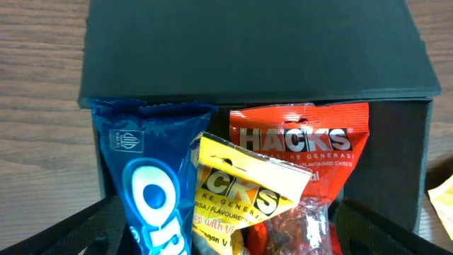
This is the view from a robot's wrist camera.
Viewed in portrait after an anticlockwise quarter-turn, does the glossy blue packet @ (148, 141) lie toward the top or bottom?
bottom
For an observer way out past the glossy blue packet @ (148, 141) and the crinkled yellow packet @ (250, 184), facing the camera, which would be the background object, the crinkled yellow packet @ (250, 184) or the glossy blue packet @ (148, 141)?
the glossy blue packet
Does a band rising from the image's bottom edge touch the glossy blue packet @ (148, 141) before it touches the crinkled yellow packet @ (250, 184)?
no
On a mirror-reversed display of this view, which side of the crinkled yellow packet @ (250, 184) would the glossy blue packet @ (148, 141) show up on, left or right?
right
